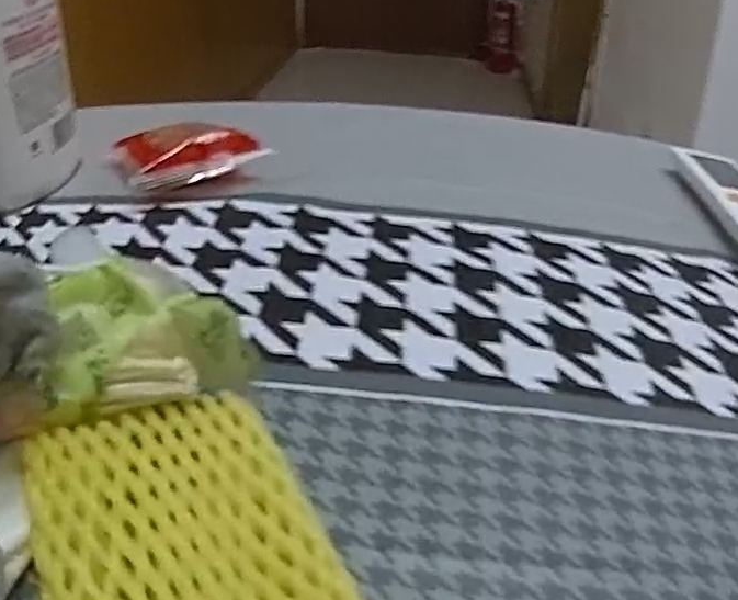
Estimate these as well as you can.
**Is the surface at (x=52, y=576) nearer the camera than the surface at (x=16, y=162) is? Yes or no?**
yes

**What is the depth separation between the surface at (x=426, y=312) and the surface at (x=352, y=179), the farther of the two, in centimetres? Leave out the unit.**
9.7

**Looking at this photo, what's the depth of the surface at (x=53, y=597), in centimetres? Leave out the unit.**
13.0

**Range to the surface at (x=99, y=1), in centimetres? Leave out the unit.**
140.8

